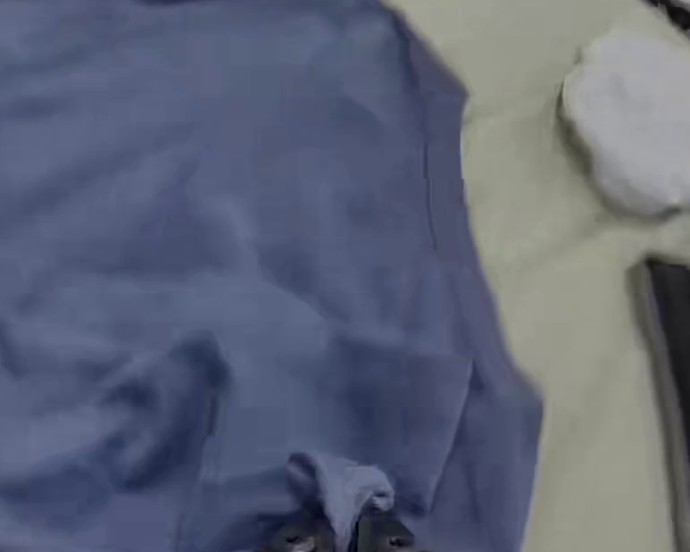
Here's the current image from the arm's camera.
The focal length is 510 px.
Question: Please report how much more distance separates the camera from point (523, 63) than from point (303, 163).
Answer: 0.133 metres

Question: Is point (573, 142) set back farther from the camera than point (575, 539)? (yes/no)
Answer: Yes

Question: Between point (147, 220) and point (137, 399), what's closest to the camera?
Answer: Point (137, 399)

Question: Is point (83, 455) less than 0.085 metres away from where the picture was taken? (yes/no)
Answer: No

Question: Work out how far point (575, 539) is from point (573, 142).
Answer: 0.244 metres

